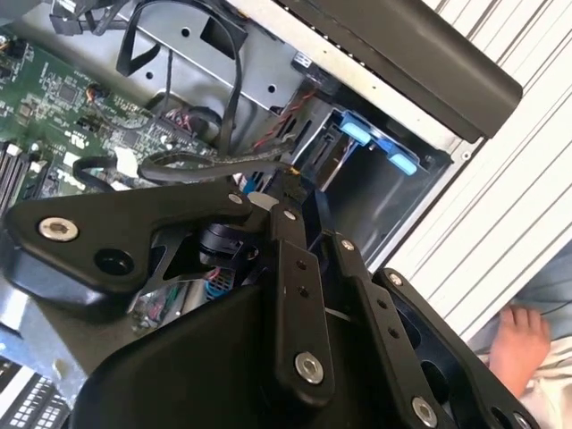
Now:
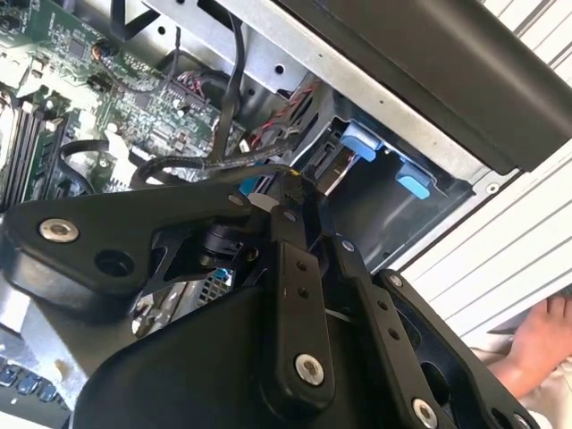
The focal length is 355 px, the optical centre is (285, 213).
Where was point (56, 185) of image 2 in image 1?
hidden
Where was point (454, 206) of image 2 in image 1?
[437, 178]
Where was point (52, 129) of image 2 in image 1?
[37, 170]
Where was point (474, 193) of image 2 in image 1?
[452, 161]
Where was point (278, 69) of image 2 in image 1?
[270, 88]
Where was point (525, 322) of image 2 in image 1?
[498, 335]
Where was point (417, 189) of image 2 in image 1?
[407, 165]
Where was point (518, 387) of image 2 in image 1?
hidden
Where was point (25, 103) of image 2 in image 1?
[10, 146]
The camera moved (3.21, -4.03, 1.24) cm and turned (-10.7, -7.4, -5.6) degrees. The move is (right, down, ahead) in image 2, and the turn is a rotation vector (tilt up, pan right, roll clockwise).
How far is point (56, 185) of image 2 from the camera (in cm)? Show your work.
Match in image 1: hidden, so can't triangulate
Depth by eye: about 34.0 cm
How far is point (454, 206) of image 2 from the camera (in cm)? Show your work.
Match in image 1: (437, 178)
Lens distortion: small
With the camera's turn undone = (437, 178) rotated by (10.7, 7.4, 5.6) degrees = (508, 123)
Disparity in y = 123 - 206 = -83 px
Pixels from centre = 123 - 213 = -90 px
Depth = (focal length * move down - pixels from centre * move ahead) / disparity = (355 * (-4.03) - (-90) * 1.24) / (-83) = (-1430.65 - (-111.6)) / (-83) = -1319.05 / (-83) = 15.9 cm
